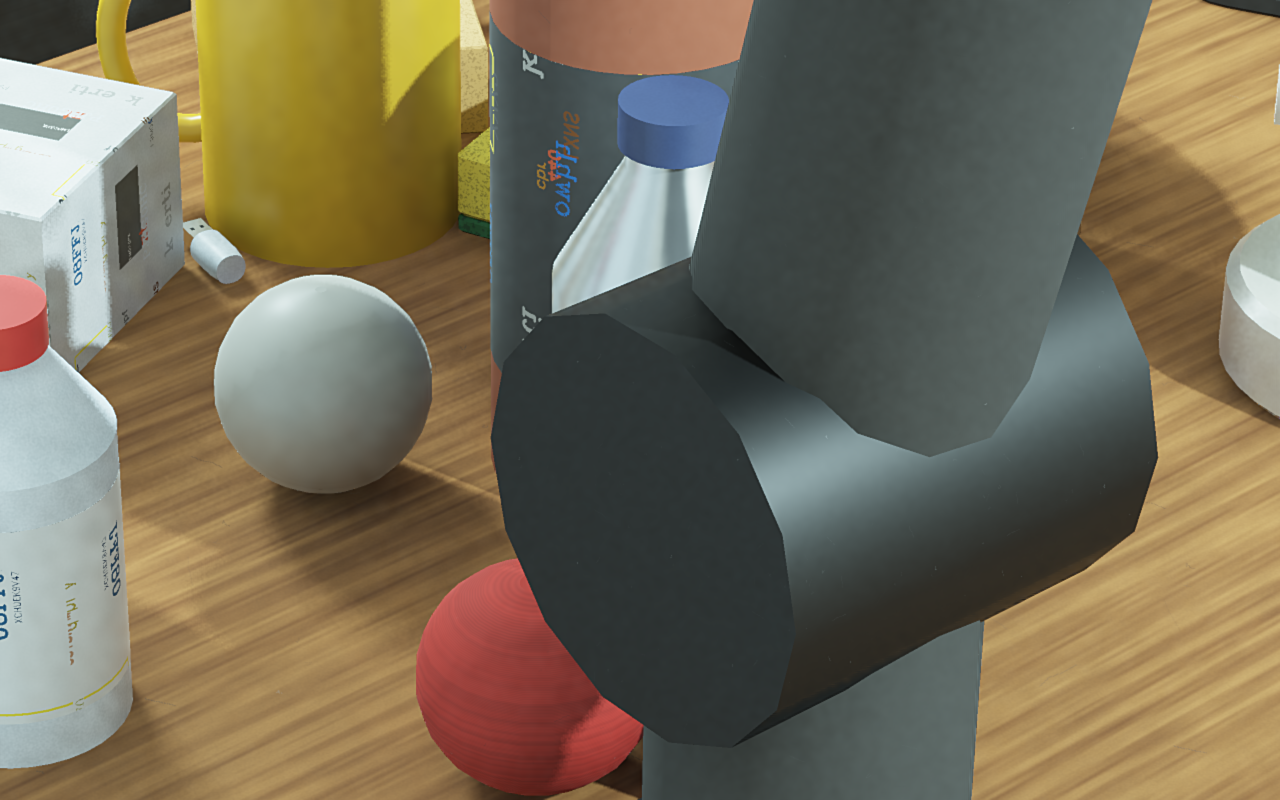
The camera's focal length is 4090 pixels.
**Question:** How far off is the plug at 213,251 from whoever took this picture?
**Answer:** 1.36 m from the camera.

**Question:** In this image, is the ball at 323,384 over 2 m away from the camera? Reply YES or NO.
**Answer:** NO

**Question:** Distance of the ball at 323,384 relative to the plug at 213,251?
**Answer:** Roughly 0.16 m in a straight line.

**Question:** Check: the point at 680,561 nearer than 0.4 m to camera? Reply YES or NO.
**Answer:** NO

**Question:** Quick one: depth of the point at 48,230?
**Answer:** The point at 48,230 sits about 1.27 m away.

**Question:** Compute the depth of the point at 127,342 in camera coordinates.
**Answer:** I'd say 1.33 m.

**Question:** Would you say the point at 1143,76 sits under 2.4 m away from the camera? Reply YES or NO.
**Answer:** YES

